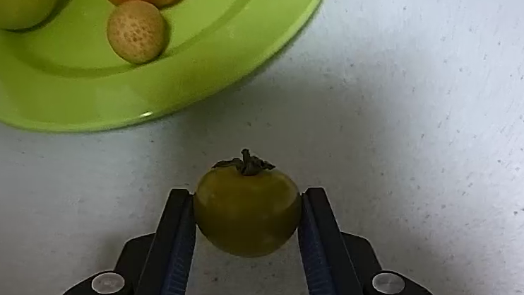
Not the length, the width: how wide is the green stemmed tomato?
2.9 cm.
How far is the green stemmed tomato from where the picture was taken?
10.7 cm.
